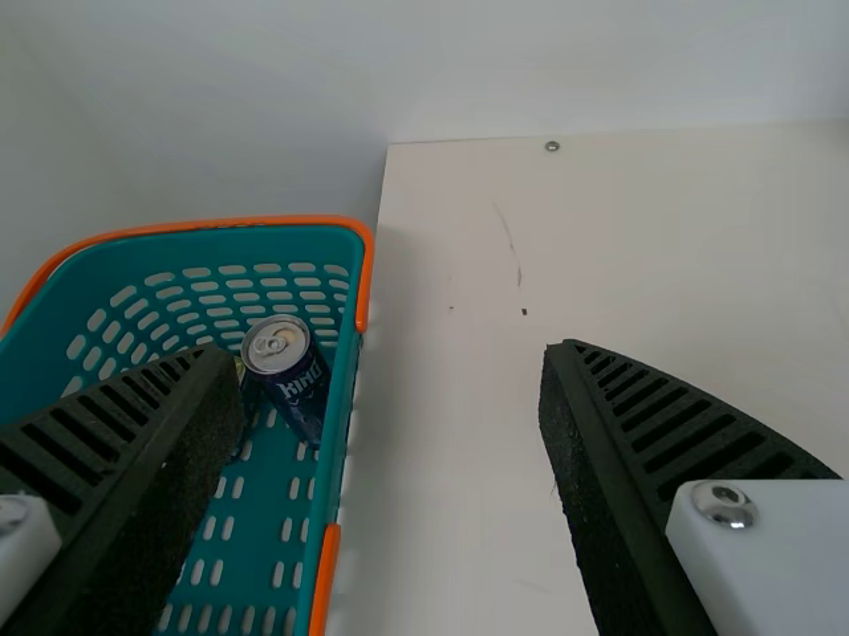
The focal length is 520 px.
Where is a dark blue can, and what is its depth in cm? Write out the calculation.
Pixel: (299, 390)
Opposite edges: (270, 398), (322, 356)
Size in the image = √((322 − 270)² + (398 − 356)²) = 67 px
Actual size ≈ 5.2 cm
Distance = focal length × actual size ÷ size in the image = 520 × 5.2 ÷ 67 = 40.4 cm
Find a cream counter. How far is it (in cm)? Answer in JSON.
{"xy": [453, 439], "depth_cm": 35.5}
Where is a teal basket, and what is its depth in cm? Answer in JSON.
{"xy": [348, 384], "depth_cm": 34.7}
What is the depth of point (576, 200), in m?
0.474
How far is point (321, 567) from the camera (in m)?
0.253
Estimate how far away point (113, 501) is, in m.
0.074
